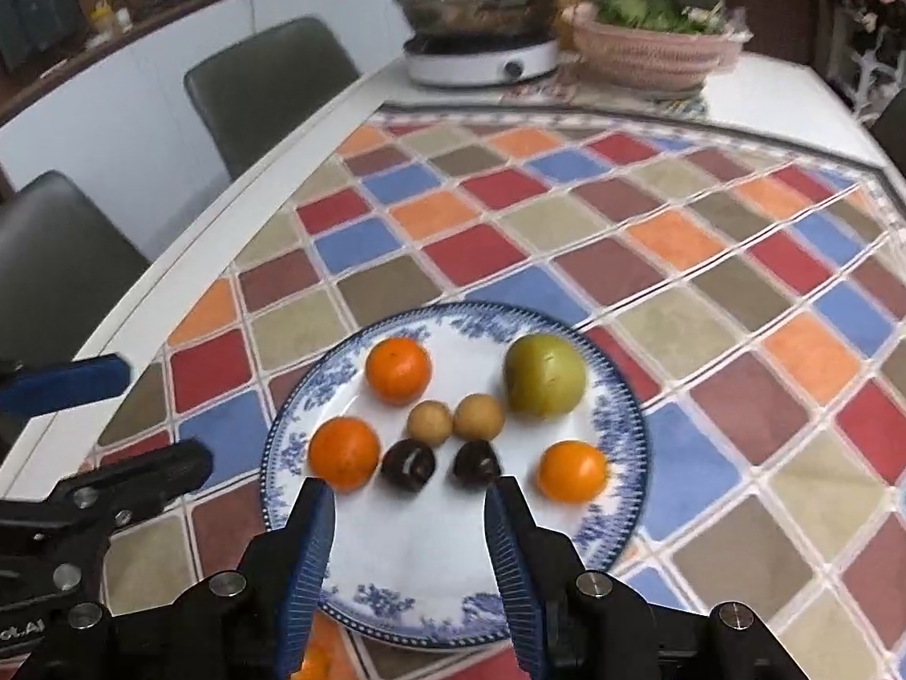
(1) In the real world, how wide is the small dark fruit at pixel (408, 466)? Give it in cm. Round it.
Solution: About 3 cm
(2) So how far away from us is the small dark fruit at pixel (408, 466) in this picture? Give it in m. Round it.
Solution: About 0.25 m
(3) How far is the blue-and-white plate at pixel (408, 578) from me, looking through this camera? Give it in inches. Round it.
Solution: About 9 in
